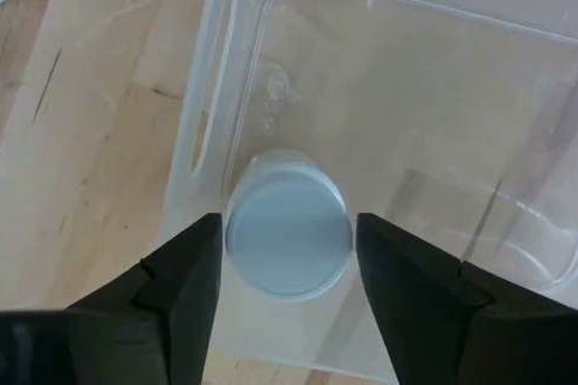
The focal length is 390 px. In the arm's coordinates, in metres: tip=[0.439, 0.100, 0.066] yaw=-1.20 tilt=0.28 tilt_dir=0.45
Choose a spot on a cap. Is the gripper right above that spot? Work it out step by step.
Cap: at (287, 239)
Where the gripper would land: (297, 236)
Gap right in the image ≈ -0.004 m
Gap up in the image ≈ 0.004 m
Image right, in the arm's axes = (cos(yaw), sin(yaw)) = (cos(-1.20), sin(-1.20)) = (0.362, -0.932)
Image up, in the arm's axes = (-sin(yaw), cos(yaw)) = (0.932, 0.362)
Move = gap right × image right + gap up × image up = -0.004 × (0.362, -0.932) + 0.004 × (0.932, 0.362) = (0.002, 0.005) m
New position = tip + move = (0.439, 0.100) + (0.002, 0.005) = (0.441, 0.105) m
Length of the move = √(0.002² + 0.005²) = 0.005 m
Lined up (within 0.02 m)? 0.005 < 0.02, so yes
